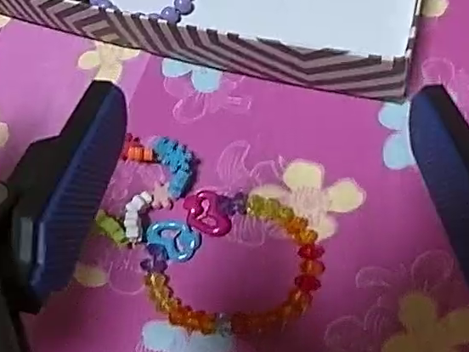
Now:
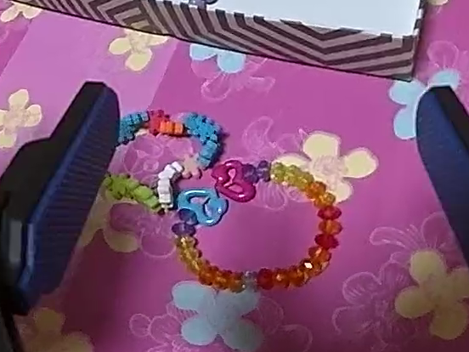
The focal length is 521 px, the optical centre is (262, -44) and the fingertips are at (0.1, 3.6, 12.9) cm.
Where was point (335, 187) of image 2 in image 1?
[317, 223]
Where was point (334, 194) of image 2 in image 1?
[316, 230]
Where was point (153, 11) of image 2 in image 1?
[121, 25]
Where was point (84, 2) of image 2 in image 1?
[51, 12]
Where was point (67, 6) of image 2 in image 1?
[34, 16]
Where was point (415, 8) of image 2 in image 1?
[409, 25]
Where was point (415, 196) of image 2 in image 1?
[406, 233]
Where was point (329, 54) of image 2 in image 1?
[312, 75]
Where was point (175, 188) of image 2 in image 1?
[144, 220]
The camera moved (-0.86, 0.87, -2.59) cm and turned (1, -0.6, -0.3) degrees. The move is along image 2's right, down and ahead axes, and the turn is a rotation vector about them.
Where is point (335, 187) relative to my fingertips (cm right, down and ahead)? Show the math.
Match in image 1: (317, 223)
Lens distortion: too large to triangulate
Depth ≈ 21.7 cm
Right of the camera ≈ 3.3 cm
Down from the camera ≈ 10.4 cm
From the fingertips = (right, down, depth) − fingertips = (3.3, 10.4, 21.7) − (0.1, 3.6, 12.9) = (3.2, 6.8, 8.8) cm
Between the fingers? no
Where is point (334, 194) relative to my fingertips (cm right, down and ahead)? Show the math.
Match in image 1: (316, 230)
Lens distortion: too large to triangulate
Depth ≈ 21.4 cm
Right of the camera ≈ 3.2 cm
Down from the camera ≈ 10.6 cm
From the fingertips = (right, down, depth) − fingertips = (3.2, 10.6, 21.4) − (0.1, 3.6, 12.9) = (3.1, 7.0, 8.5) cm
Between the fingers? no
